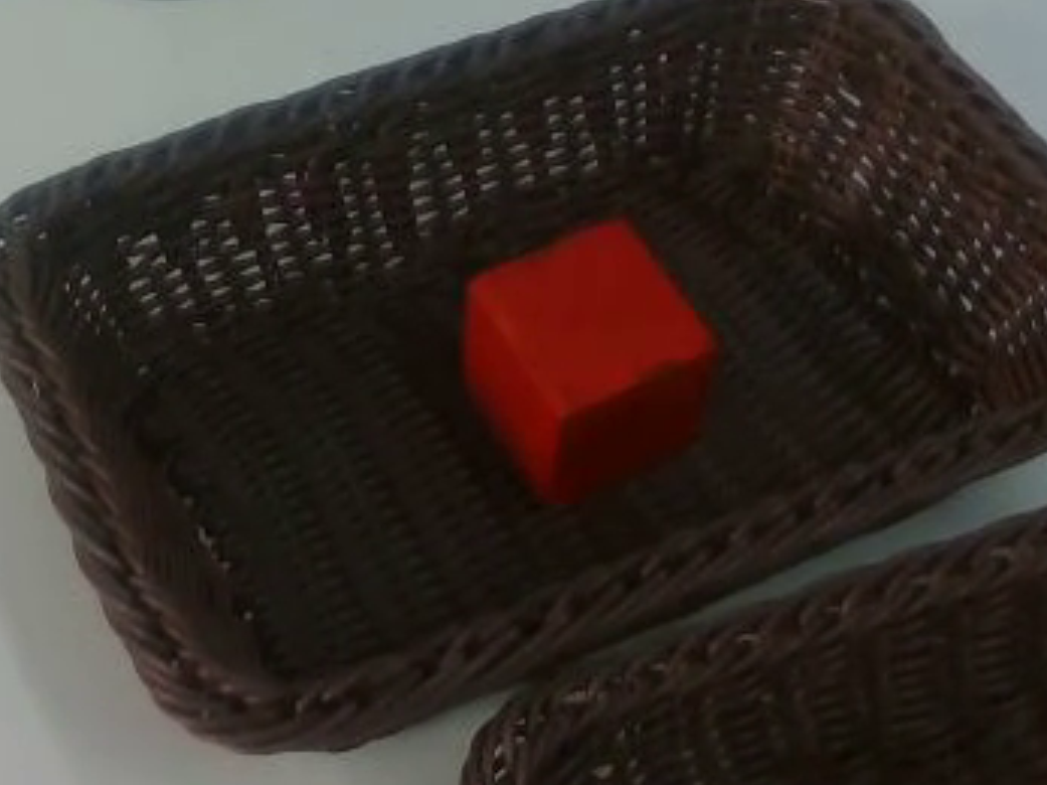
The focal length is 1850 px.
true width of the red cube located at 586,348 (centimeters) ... 7
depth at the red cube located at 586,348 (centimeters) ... 48
